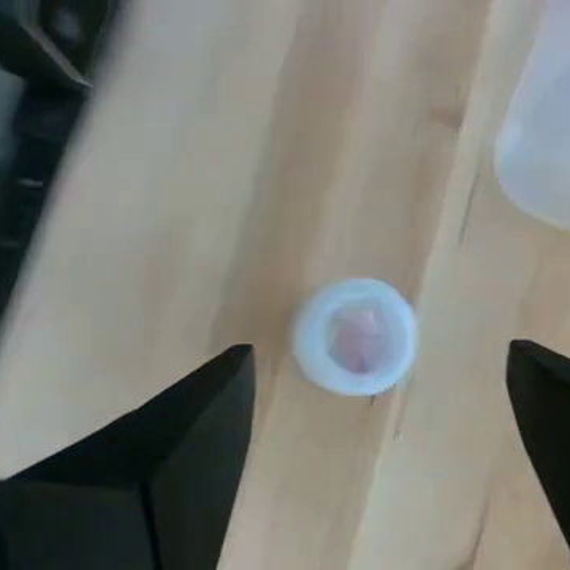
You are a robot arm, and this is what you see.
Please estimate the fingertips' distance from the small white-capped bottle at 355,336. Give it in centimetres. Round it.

7 cm.

